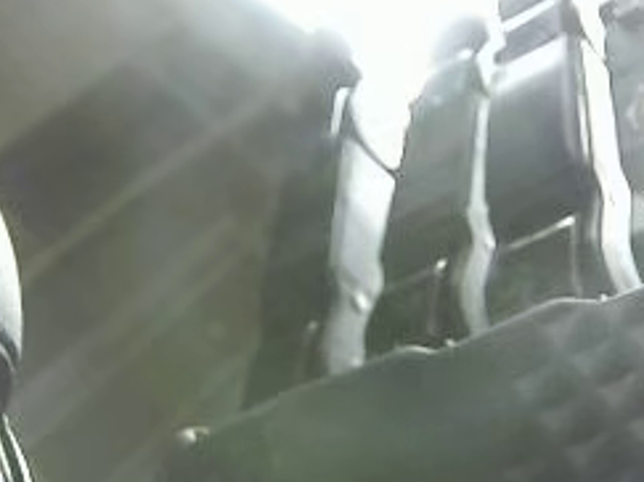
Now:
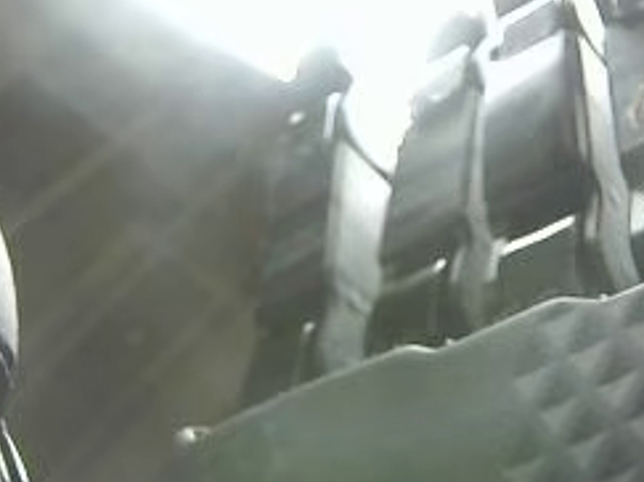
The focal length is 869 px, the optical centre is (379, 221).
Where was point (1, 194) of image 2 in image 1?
[90, 181]
